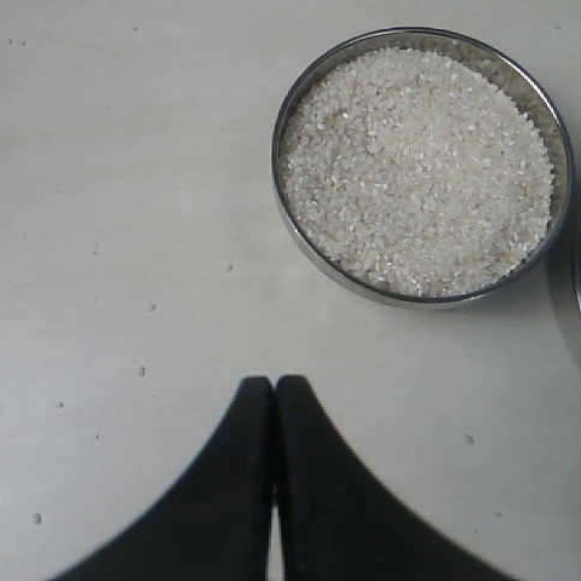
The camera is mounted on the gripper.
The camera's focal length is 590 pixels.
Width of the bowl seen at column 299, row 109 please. 137 mm
